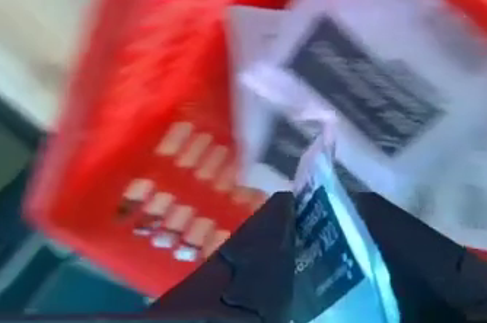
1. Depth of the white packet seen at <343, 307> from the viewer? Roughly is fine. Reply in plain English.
85 millimeters or so.
